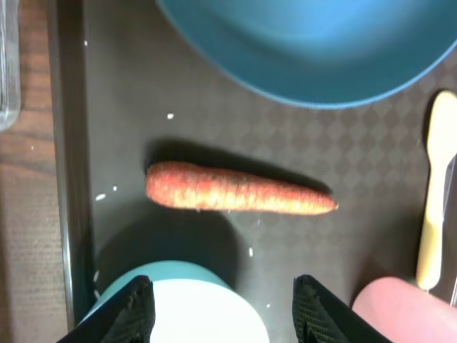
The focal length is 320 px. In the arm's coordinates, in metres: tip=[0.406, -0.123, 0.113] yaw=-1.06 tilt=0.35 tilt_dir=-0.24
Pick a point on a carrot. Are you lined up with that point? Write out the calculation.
Carrot: at (186, 186)
Going straight down, the gripper lands at: (179, 206)
Error right in the image ≈ 0.004 m
Error up in the image ≈ 0.011 m
Image right, in the arm's axes = (cos(yaw), sin(yaw)) = (cos(-1.06), sin(-1.06)) = (0.489, -0.872)
Image up, in the arm's axes = (-sin(yaw), cos(yaw)) = (0.872, 0.489)
Move = error right × image right + error up × image up = 0.004 × (0.489, -0.872) + 0.011 × (0.872, 0.489) = (0.012, 0.002) m
Target = tip + move = (0.406, -0.123) + (0.012, 0.002) = (0.418, -0.121) m
Length of the move = √(0.012² + 0.002²) = 0.012 m
Lined up (within 0.02 m)? 0.012 < 0.02, so yes
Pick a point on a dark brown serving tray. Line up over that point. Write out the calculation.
Dark brown serving tray: at (131, 77)
Going straight down, the gripper lands at: (179, 206)
Error right in the image ≈ -0.024 m
Error up in the image ≈ 0.072 m
Image right, in the arm's axes = (cos(yaw), sin(yaw)) = (cos(-1.06), sin(-1.06)) = (0.489, -0.872)
Image up, in the arm's axes = (-sin(yaw), cos(yaw)) = (0.872, 0.489)
Move = error right × image right + error up × image up = -0.024 × (0.489, -0.872) + 0.072 × (0.872, 0.489) = (0.051, 0.056) m
Target = tip + move = (0.406, -0.123) + (0.051, 0.056) = (0.457, -0.067) m
Length of the move = √(0.051² + 0.056²) = 0.076 m
Lined up already (within 0.02 m)? 0.076 ≥ 0.02, so no
